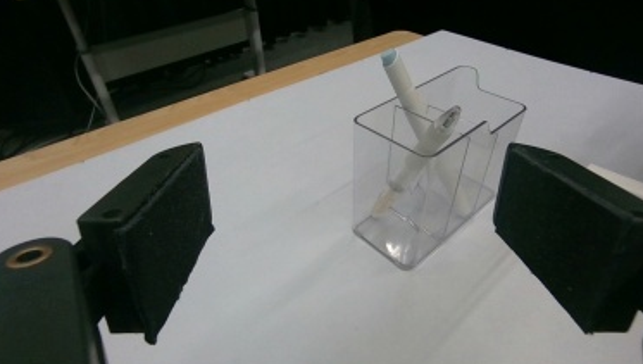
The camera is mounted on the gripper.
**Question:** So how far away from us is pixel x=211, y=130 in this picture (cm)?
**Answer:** 43.7

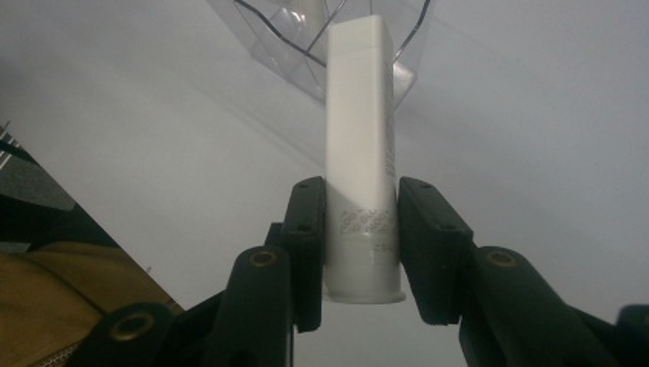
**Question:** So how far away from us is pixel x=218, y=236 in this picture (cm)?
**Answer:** 25.7

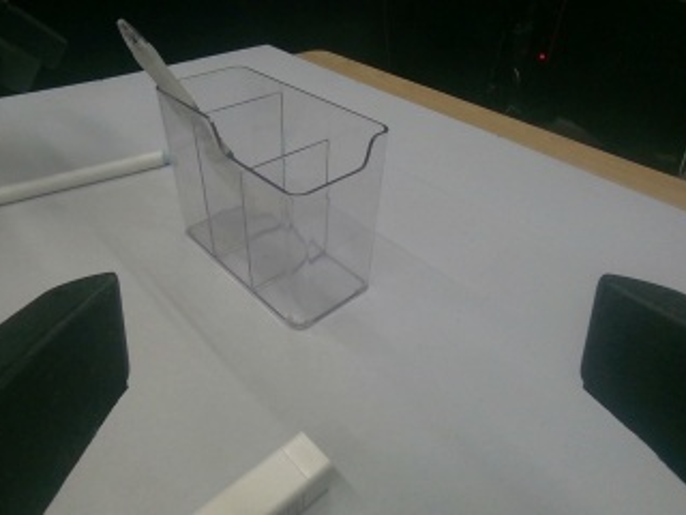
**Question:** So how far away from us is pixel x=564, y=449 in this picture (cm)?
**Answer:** 21.2

